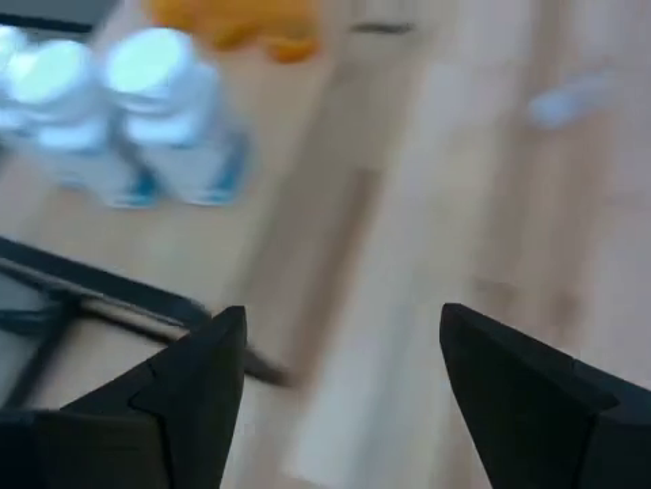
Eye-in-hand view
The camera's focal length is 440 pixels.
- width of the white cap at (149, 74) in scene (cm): 4
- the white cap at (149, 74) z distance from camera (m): 0.18
